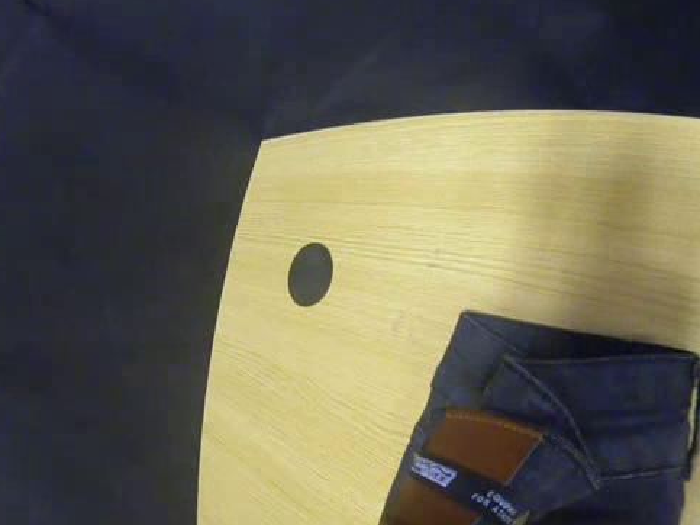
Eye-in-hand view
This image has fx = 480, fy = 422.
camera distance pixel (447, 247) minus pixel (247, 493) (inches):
-3.8
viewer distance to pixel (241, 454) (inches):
16.2
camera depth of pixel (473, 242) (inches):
11.3
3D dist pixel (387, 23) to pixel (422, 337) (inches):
17.3
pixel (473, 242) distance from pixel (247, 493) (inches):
13.4
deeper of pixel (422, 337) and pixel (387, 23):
pixel (387, 23)
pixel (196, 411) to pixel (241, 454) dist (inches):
3.4
